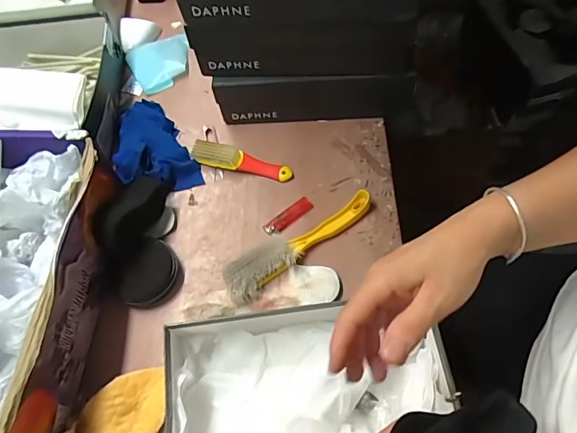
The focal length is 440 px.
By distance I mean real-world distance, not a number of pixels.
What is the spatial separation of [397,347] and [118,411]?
371 millimetres

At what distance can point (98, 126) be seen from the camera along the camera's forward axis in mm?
676

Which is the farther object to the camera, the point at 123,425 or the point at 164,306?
the point at 164,306

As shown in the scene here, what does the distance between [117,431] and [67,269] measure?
0.194 metres

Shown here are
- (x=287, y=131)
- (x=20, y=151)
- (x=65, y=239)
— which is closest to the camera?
(x=65, y=239)

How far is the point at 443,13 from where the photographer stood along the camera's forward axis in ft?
3.948

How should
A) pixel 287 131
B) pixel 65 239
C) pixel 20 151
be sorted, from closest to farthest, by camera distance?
pixel 65 239 → pixel 20 151 → pixel 287 131

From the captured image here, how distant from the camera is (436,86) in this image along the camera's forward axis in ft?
3.416

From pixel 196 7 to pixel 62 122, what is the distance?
1.059ft

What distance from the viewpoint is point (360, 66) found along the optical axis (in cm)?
60.5

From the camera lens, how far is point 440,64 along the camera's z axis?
3.394 ft

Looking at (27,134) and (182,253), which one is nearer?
(27,134)

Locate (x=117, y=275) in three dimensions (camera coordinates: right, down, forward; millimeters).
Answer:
(-228, 79, 582)

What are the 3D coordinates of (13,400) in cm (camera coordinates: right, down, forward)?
(-25.5, 17.1, 40.4)

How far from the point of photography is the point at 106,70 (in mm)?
712

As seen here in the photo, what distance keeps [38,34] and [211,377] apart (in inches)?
24.82

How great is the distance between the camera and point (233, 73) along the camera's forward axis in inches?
24.66

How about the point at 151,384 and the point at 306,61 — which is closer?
the point at 151,384

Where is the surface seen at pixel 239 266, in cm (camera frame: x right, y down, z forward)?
(-6.4, 6.4, 56.3)

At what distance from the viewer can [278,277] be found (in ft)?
1.898

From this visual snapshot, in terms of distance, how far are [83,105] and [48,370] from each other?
17.06 inches

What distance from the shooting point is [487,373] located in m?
0.457

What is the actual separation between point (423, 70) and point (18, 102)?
0.846 m
